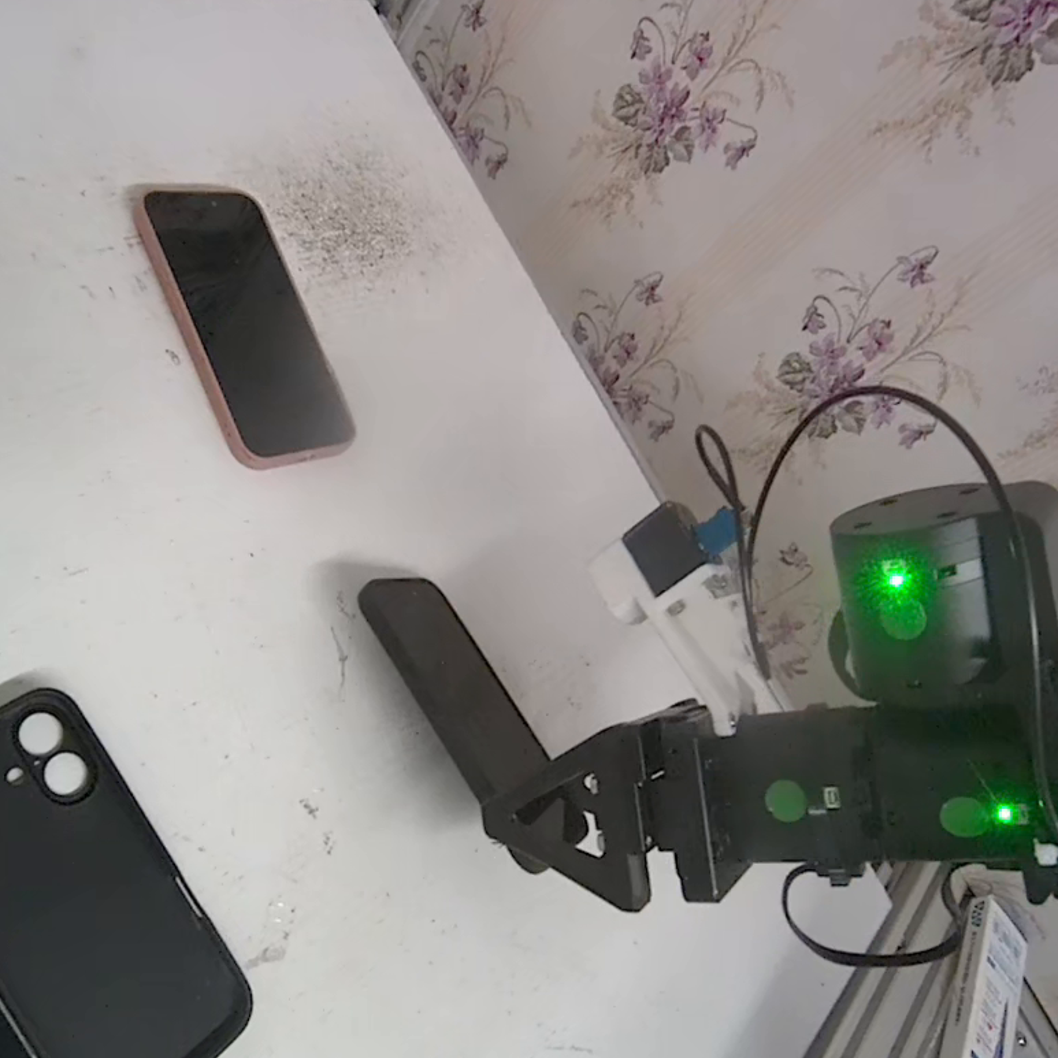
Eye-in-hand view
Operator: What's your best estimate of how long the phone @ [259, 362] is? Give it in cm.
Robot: 15.2 centimetres.
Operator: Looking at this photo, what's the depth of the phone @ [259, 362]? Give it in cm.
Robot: 47.9 centimetres.
